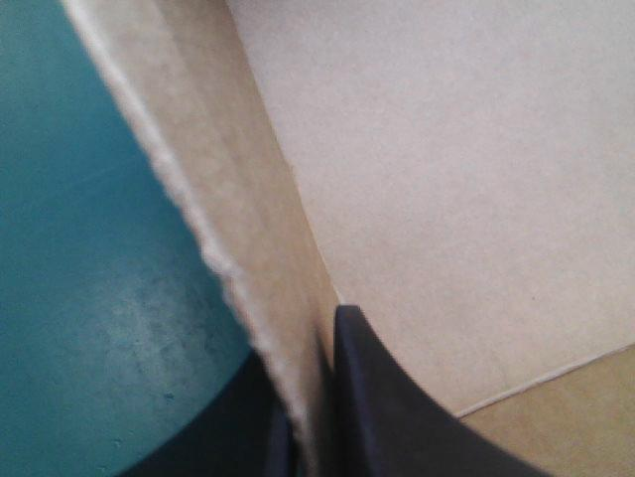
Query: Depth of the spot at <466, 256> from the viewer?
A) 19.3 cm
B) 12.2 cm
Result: A) 19.3 cm
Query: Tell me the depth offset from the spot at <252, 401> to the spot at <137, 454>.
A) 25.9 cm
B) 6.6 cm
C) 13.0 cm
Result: C) 13.0 cm
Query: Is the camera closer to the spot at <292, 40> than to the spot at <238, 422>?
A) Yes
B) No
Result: B) No
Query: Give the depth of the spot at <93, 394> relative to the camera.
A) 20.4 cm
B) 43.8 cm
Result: A) 20.4 cm
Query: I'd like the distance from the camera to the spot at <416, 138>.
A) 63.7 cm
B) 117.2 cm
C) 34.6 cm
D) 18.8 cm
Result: D) 18.8 cm
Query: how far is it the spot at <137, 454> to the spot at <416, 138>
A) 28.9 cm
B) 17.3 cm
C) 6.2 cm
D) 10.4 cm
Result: B) 17.3 cm
